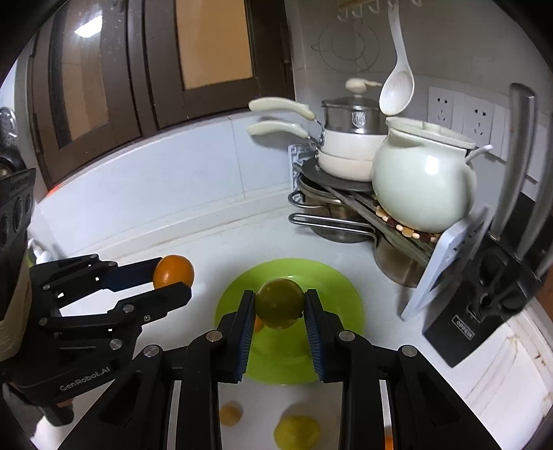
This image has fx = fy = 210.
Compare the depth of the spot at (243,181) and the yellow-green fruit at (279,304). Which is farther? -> spot at (243,181)
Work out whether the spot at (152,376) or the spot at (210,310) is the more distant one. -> spot at (210,310)
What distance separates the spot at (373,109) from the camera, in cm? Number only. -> 28.5
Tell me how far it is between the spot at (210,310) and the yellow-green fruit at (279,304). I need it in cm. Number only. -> 26.4
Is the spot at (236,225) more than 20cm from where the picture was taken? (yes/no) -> yes
